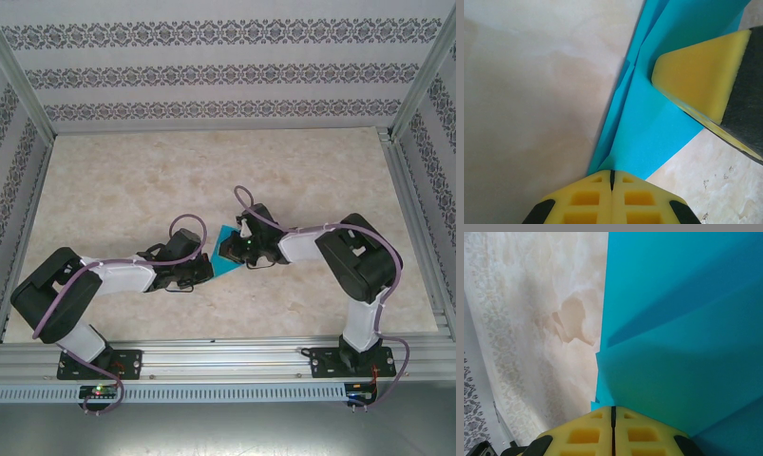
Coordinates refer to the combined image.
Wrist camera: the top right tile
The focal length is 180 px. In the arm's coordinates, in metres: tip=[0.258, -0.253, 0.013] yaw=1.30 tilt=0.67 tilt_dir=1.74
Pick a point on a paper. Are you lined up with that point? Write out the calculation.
Paper: at (651, 135)
Spot straight below the gripper: (608, 178)
Gap right in the image: about 0.027 m
Gap up in the image: about 0.019 m
Image right, in the arm's axes = (cos(yaw), sin(yaw)) = (cos(1.30), sin(1.30)) = (0.267, 0.964)
Image up, in the arm's axes = (-sin(yaw), cos(yaw)) = (-0.964, 0.267)
Move = gap right * image right + gap up * image up = 0.027 * (0.267, 0.964) + 0.019 * (-0.964, 0.267) = (-0.011, 0.031) m
Goal = tip + move = (0.258, -0.253) + (-0.011, 0.031) = (0.247, -0.222) m
Distance to move = sqrt((-0.011)^2 + 0.031^2) = 0.033 m
Lined up (within 0.02 m)? 0.033 >= 0.02, so no
